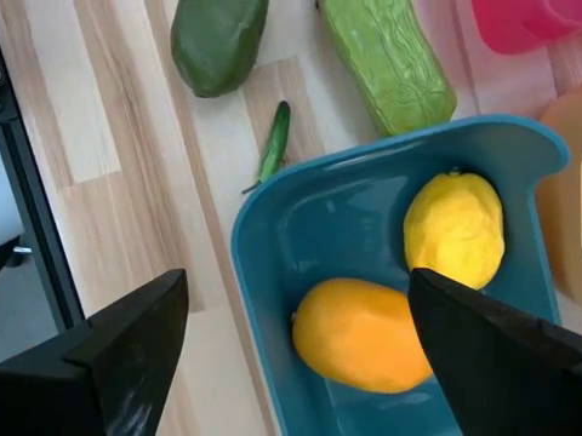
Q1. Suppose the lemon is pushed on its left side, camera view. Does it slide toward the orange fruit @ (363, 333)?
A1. No

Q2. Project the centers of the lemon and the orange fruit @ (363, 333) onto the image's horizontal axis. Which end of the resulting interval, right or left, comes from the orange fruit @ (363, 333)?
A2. Left

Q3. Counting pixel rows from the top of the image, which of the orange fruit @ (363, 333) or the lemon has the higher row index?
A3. The orange fruit

